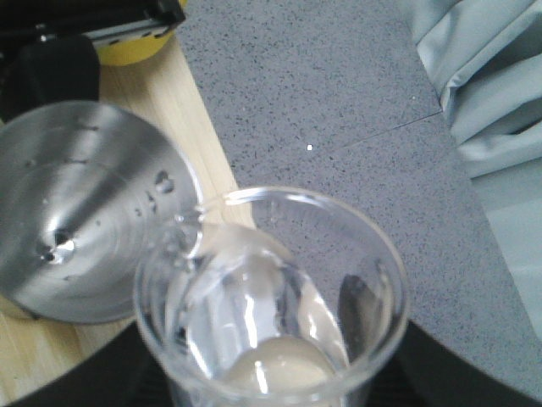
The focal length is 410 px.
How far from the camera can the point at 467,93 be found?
0.469m

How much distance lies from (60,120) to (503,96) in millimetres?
443

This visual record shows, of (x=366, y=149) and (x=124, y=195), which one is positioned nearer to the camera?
(x=124, y=195)

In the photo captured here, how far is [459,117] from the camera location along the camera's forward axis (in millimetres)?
478

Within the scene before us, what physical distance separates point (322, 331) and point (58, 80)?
0.321 ft

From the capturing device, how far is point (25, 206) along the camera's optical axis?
0.098 metres

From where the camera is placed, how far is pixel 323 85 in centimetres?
37.1

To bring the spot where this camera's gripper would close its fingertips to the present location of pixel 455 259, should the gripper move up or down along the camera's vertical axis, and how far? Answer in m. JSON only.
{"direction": "down", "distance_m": 0.033}

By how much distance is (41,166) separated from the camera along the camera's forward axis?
9.6 centimetres

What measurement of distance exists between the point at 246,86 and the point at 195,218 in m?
0.236

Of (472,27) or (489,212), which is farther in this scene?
(489,212)

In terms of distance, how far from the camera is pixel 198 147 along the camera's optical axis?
0.837 ft

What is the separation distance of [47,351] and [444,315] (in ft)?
1.088

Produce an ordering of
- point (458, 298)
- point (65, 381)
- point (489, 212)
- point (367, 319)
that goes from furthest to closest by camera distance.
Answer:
point (489, 212) > point (458, 298) > point (367, 319) > point (65, 381)

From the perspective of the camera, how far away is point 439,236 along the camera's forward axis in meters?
0.417

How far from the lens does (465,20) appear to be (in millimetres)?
441

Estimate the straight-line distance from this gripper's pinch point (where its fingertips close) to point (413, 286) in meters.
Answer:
0.289

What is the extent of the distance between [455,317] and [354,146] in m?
0.190

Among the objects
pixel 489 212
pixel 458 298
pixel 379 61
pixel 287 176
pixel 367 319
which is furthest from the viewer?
pixel 489 212

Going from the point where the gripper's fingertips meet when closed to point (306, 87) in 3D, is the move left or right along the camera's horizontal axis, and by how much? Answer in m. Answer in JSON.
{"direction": "right", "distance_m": 0.027}

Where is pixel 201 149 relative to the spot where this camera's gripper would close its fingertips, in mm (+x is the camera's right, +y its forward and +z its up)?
(-45, 139, 59)

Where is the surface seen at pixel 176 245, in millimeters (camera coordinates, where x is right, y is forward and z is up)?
(-22, 93, -11)

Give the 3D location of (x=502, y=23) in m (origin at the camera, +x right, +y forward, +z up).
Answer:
(0.221, 0.404, 0.165)

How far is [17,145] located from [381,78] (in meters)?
0.394

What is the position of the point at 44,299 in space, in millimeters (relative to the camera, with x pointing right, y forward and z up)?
(-47, 85, -21)

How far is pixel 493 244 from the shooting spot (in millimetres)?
474

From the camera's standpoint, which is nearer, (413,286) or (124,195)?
(124,195)
